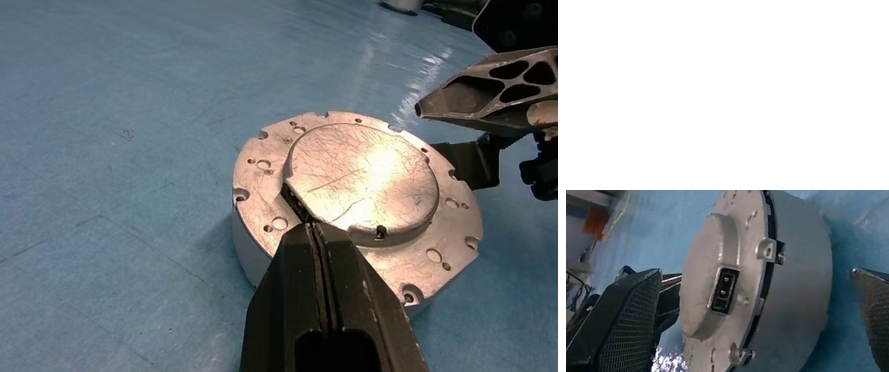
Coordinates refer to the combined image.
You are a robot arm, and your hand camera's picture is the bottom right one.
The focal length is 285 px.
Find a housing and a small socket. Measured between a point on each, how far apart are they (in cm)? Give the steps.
Housing: at (799, 289), depth ≈ 9.9 cm
Small socket: at (721, 286), depth ≈ 10.7 cm
Offset in the image plane ≈ 2.7 cm
Depth offset = 10.7 - 9.9 = 0.8 cm
Total distance = √(offset in the image plane² + depth offset²) = √(2.7² + 0.8²) = 2.8 cm
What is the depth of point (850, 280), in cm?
11.9
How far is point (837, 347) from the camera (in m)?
0.115
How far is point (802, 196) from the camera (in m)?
0.162
